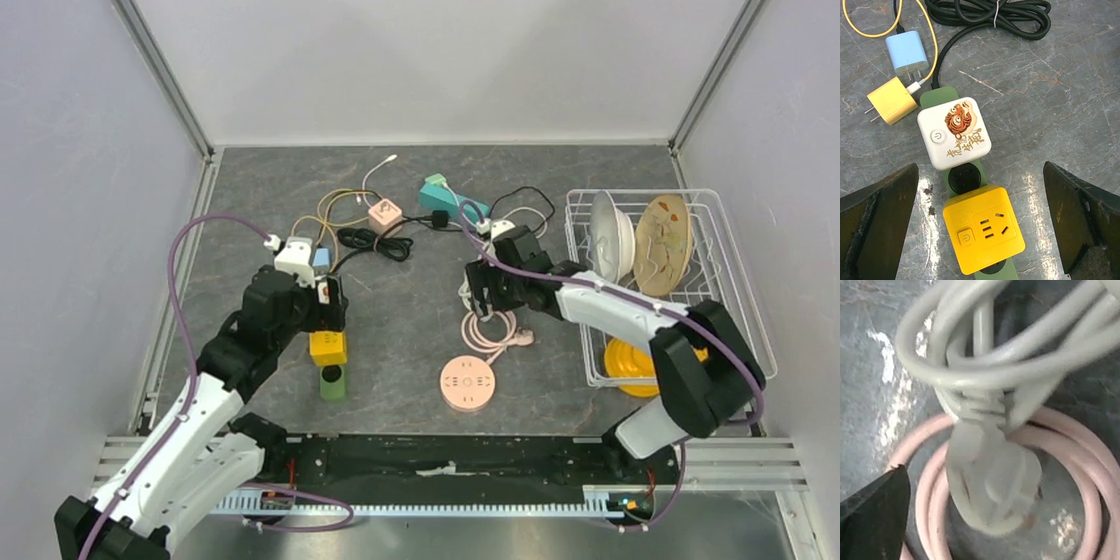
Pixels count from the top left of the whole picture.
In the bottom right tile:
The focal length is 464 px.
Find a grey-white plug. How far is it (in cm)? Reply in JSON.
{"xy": [991, 476], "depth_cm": 16.0}
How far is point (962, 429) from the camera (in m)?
0.16
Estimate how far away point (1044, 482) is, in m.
0.20
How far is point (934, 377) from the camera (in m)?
0.15
